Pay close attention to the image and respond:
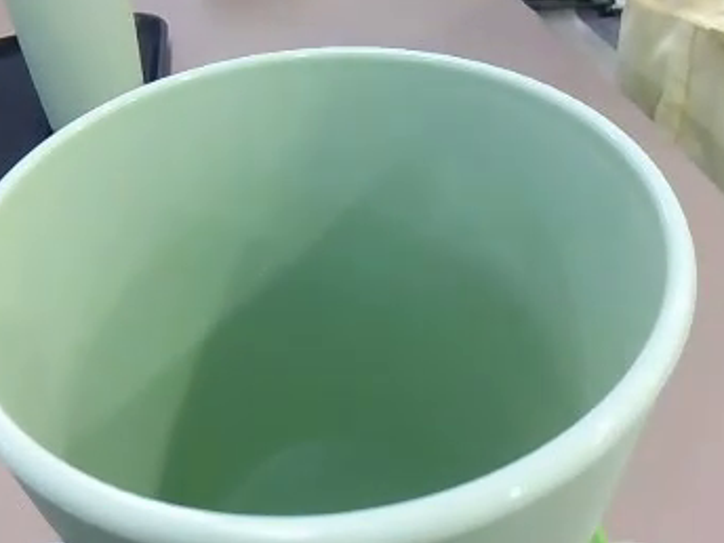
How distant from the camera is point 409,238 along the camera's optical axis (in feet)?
0.455

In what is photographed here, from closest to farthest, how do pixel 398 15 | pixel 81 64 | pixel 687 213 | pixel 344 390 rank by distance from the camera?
pixel 344 390, pixel 687 213, pixel 81 64, pixel 398 15

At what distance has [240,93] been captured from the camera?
0.126 m

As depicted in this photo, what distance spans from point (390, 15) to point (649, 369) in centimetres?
54.4

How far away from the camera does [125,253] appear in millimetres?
124

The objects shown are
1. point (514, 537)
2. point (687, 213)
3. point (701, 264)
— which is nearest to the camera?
point (514, 537)

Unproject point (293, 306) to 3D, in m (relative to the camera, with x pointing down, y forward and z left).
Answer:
(0.007, 0.150, 0.013)

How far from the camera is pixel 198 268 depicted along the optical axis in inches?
5.37

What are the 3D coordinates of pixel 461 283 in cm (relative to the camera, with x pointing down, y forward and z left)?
(0.2, 13.8, -1.8)

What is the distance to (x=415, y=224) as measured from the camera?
13.6 cm

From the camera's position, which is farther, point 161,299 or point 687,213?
point 687,213

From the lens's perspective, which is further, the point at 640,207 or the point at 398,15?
the point at 398,15

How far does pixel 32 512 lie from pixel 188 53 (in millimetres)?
390

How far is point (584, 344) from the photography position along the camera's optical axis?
0.116 meters

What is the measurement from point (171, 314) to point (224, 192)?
0.96 inches

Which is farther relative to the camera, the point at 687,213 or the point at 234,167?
the point at 687,213

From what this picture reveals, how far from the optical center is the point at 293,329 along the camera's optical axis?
6.00 inches

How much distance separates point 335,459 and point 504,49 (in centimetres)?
41.2

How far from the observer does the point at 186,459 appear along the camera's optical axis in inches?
5.95

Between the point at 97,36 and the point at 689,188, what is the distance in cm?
34.0

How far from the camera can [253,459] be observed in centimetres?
16.5

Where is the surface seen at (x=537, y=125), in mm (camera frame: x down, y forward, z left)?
(-22, 113, -27)

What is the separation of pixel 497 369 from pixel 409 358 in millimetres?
20
